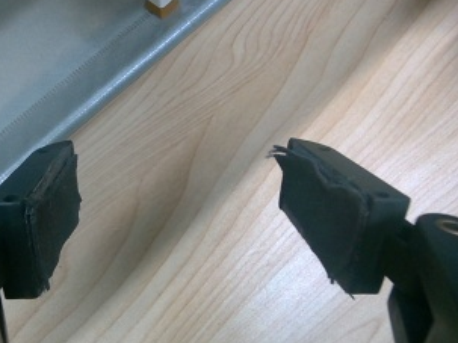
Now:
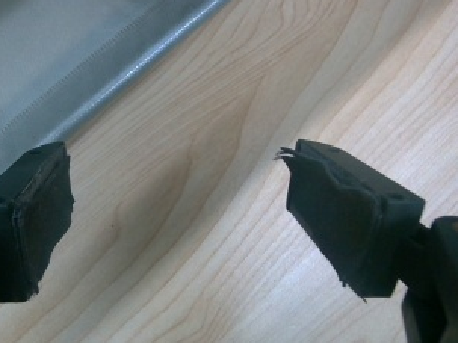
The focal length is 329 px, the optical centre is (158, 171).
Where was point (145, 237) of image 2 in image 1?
[91, 279]
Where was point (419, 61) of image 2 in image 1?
[367, 100]
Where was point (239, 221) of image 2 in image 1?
[184, 263]
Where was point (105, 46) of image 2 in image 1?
[57, 87]
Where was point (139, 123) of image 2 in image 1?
[89, 163]
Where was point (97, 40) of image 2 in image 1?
[50, 81]
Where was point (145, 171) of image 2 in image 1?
[93, 212]
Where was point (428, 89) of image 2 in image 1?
[376, 129]
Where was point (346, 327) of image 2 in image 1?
out of view
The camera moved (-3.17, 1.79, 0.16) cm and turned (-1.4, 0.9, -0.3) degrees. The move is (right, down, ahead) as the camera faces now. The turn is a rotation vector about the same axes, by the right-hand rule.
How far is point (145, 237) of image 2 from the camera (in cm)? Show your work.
In image 1: (91, 279)
Lens distortion: small
Corrected for the turn = (91, 279) rotated by (1.4, -0.9, 0.3) degrees = (86, 270)
Disparity in x = 86 - 145 = -59 px
Pixels from centre = 86 - 158 = -72 px
Depth = (focal length × move right - pixels from centre × move ahead) / disparity = (329 × (-3.17) - (-72) × 0.16) / (-59) = (-1042.93 - (-11.52)) / (-59) = -1031.41 / (-59) = 17.5 cm
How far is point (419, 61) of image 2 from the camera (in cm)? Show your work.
In image 1: (367, 100)
Lens distortion: small
Corrected for the turn = (367, 100) rotated by (1.4, -0.9, 0.3) degrees = (361, 93)
Disparity in x = 361 - 419 = -58 px
Pixels from centre = 361 - 158 = 203 px
Depth = (focal length × move right - pixels from centre × move ahead) / disparity = (329 × (-3.17) - 203 × 0.16) / (-58) = (-1042.93 - 32.48) / (-58) = -1075.41 / (-58) = 18.5 cm
